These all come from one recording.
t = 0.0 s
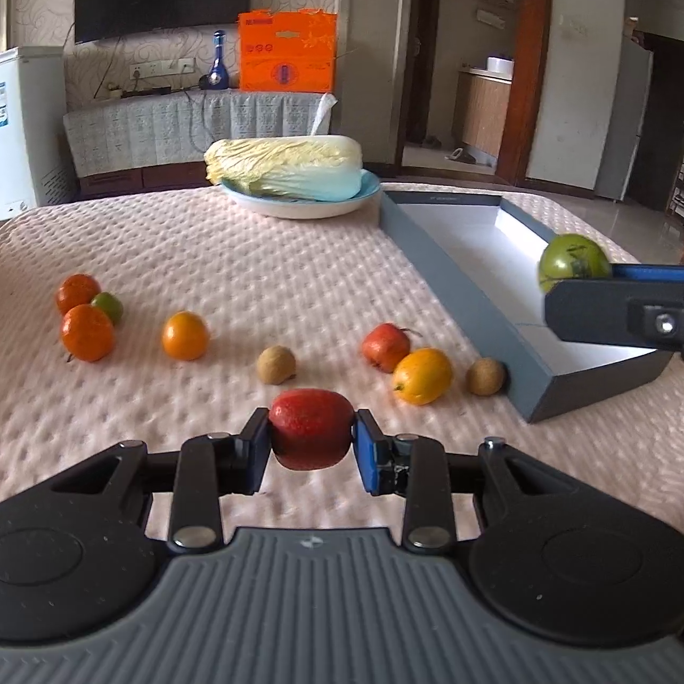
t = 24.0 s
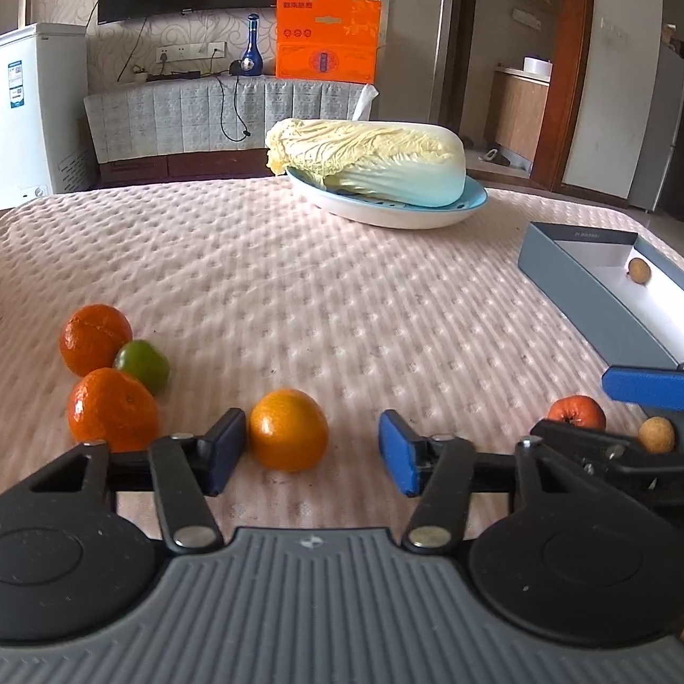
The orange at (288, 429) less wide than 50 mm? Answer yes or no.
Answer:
Yes
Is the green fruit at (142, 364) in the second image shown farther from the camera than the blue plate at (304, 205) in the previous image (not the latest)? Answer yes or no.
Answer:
No
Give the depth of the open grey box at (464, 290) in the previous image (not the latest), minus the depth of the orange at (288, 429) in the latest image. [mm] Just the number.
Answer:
149
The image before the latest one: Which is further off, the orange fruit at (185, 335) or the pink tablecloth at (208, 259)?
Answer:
pink tablecloth
